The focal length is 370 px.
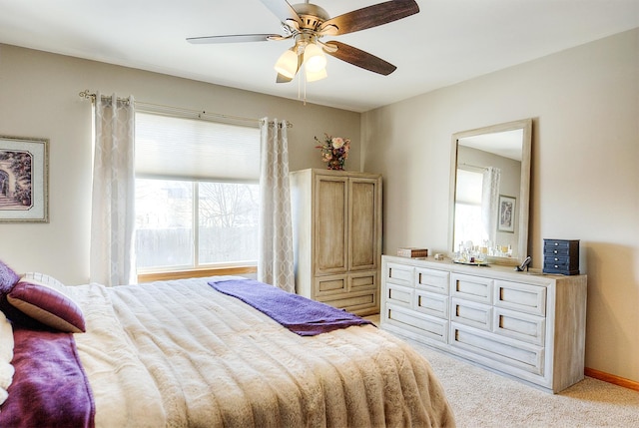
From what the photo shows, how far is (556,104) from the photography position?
317 cm

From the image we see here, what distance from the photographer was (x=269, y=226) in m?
4.25

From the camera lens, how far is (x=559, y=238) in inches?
123

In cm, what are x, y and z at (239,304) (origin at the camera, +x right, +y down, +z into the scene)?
(-51, 58, 233)

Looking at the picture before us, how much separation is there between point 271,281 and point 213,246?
2.53 feet

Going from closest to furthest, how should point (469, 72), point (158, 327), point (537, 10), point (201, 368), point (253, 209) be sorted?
point (201, 368) < point (158, 327) < point (537, 10) < point (469, 72) < point (253, 209)

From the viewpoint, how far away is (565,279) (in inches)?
106

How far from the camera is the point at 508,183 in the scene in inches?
136

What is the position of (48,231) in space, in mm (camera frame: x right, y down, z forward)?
(-2428, 161, 3283)

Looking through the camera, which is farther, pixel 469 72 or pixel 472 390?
pixel 469 72

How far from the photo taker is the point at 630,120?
2766 millimetres

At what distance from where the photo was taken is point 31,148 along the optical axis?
10.5 ft

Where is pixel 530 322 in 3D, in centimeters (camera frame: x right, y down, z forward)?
(161, 83, 280)

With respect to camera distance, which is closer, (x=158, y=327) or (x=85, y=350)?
(x=85, y=350)

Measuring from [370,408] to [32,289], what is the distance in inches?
64.0

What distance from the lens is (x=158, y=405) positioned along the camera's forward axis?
3.76 ft

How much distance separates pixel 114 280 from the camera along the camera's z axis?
345 centimetres

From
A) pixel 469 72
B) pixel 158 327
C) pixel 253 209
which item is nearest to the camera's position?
pixel 158 327

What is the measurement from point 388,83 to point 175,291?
3003mm

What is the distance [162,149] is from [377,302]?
312 cm

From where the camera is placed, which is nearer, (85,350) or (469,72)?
(85,350)

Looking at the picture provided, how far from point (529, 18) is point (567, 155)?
3.89ft

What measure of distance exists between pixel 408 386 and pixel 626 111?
276 cm
